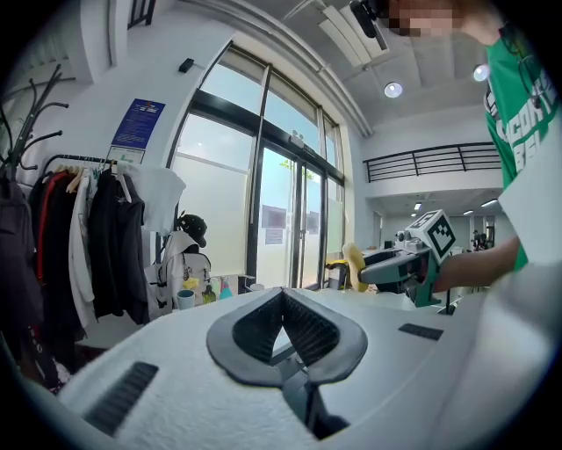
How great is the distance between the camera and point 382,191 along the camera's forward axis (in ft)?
11.245

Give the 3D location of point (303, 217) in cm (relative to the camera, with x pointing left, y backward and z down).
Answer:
(-37.1, -216.0, -8.1)

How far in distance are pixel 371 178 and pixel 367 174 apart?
0.201 m

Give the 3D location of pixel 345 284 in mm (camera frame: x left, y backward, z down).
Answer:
(-1410, -2570, 1353)

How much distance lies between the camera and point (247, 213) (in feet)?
5.015

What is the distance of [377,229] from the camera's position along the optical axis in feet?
15.810

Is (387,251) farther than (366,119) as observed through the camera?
No

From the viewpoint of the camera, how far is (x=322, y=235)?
2561 mm

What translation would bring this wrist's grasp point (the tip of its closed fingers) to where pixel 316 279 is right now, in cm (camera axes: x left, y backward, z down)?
(-71.6, -240.6, 111.6)

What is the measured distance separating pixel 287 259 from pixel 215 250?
1086 millimetres

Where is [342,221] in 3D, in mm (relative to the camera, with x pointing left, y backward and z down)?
(-1565, -3212, -36)

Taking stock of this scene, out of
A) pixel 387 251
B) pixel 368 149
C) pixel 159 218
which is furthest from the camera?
pixel 368 149

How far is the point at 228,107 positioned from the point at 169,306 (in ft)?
6.585

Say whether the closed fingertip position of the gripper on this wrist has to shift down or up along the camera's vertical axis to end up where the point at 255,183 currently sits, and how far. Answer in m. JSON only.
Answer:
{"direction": "up", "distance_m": 0.530}

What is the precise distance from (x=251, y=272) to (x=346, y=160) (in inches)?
141.24

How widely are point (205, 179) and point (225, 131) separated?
2.272ft

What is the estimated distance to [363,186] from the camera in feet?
12.148

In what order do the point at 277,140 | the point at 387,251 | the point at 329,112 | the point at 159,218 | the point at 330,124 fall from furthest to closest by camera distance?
the point at 330,124 > the point at 329,112 > the point at 277,140 > the point at 159,218 > the point at 387,251

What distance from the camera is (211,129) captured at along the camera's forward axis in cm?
127.3

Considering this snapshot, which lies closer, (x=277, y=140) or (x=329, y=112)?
(x=277, y=140)

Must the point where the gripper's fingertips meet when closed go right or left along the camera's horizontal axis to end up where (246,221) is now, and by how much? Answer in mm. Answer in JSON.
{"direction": "left", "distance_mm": 415}

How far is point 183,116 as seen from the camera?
0.950 m

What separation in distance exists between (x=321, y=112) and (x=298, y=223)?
10.066 ft

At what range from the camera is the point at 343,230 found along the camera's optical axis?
3.194 metres

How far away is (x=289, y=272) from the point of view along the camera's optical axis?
2.007m

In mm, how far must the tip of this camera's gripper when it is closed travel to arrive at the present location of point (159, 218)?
865

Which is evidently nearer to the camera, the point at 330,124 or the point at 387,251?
the point at 387,251
